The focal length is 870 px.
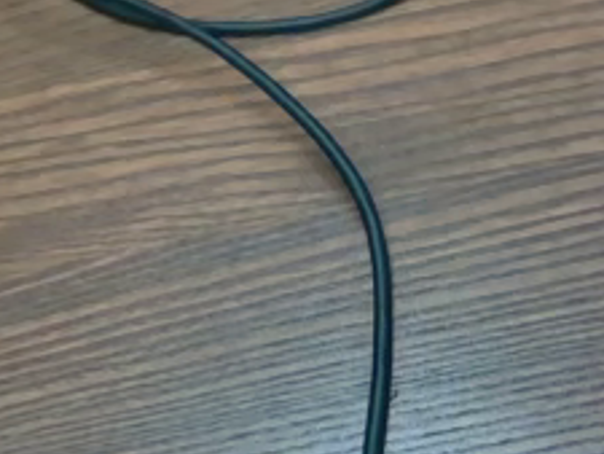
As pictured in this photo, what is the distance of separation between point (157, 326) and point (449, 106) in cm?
10.7

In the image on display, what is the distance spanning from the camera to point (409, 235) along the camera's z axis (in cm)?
24.1

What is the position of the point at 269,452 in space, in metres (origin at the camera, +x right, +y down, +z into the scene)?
(-0.009, 0.054, 0.215)

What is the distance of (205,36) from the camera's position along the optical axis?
0.271 metres

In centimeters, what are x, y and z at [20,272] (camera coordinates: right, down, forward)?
(-8.4, 1.4, 25.4)

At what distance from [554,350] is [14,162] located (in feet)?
0.564

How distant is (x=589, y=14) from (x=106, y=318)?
17.1cm

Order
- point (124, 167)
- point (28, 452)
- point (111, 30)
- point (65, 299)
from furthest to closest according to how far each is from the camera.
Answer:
point (111, 30) → point (124, 167) → point (65, 299) → point (28, 452)

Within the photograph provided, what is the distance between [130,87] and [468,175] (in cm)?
11.5

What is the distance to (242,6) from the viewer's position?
299mm

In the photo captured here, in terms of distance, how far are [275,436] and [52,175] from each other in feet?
0.371

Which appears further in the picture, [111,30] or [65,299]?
[111,30]

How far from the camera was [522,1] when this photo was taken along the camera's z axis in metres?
0.280

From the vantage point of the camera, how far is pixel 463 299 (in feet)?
0.750

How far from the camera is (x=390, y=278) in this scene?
0.233 m

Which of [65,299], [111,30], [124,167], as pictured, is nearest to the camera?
[65,299]

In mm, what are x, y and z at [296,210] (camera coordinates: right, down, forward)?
(-2, -5, 251)

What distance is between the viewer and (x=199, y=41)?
10.75 inches

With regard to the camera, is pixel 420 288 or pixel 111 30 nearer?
pixel 420 288

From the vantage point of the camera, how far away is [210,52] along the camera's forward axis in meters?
0.292

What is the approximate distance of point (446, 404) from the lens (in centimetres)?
21.6

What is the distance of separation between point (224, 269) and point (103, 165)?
2.28 inches

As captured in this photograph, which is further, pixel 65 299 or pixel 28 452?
pixel 65 299
